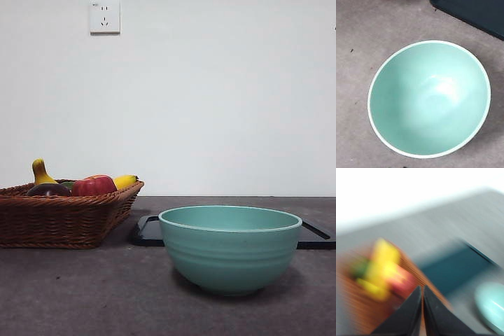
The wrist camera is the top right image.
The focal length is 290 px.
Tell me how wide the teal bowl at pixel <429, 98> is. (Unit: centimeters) It measures about 12 cm.
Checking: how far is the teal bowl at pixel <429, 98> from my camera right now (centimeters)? About 33 cm from the camera.
